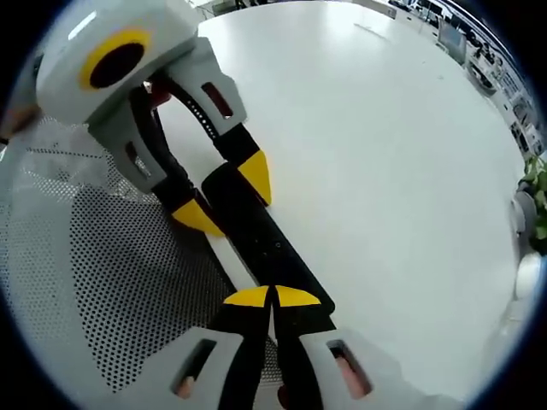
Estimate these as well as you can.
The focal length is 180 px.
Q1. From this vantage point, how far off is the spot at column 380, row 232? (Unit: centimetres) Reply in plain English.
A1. The spot at column 380, row 232 is at a depth of 14 centimeters.

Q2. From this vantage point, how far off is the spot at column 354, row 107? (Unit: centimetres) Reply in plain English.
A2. The spot at column 354, row 107 is at a depth of 18 centimeters.

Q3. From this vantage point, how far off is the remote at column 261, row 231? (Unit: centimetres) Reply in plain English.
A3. The remote at column 261, row 231 is at a depth of 15 centimeters.

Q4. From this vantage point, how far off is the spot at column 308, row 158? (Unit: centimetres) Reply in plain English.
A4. The spot at column 308, row 158 is at a depth of 17 centimeters.

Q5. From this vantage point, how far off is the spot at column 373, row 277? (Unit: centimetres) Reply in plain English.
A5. The spot at column 373, row 277 is at a depth of 13 centimeters.

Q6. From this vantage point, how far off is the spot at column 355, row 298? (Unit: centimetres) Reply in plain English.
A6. The spot at column 355, row 298 is at a depth of 13 centimeters.

